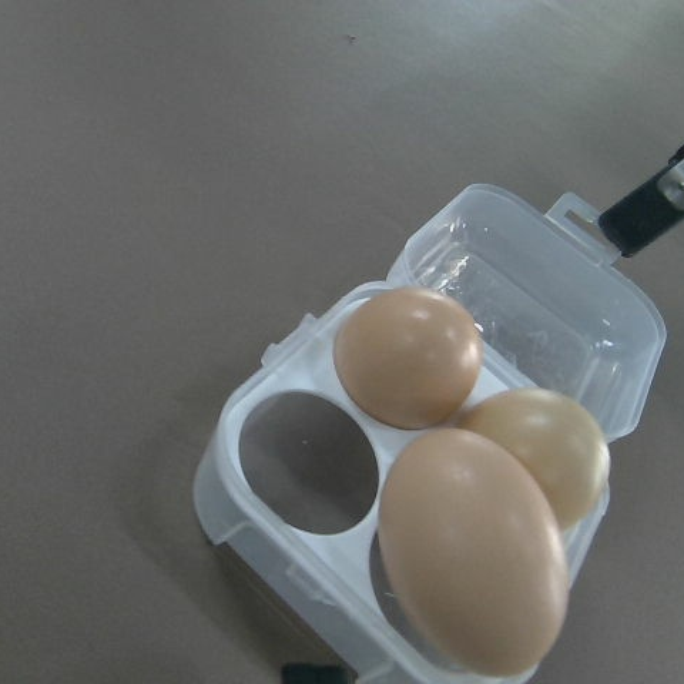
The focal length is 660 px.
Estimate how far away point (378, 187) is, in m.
0.311
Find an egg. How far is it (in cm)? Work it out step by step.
Position in the image: (475, 566)
Opposite edges: (395, 592), (551, 513)
Apparent size = sqrt((551 - 395)^2 + (592 - 513)^2) = 175 px
Real size ≈ 4.1 cm
Depth = focal length * real size / apparent size = 660 * 4.1 / 175 = 15.5 cm
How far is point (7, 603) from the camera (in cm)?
16.4
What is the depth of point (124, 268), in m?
0.234
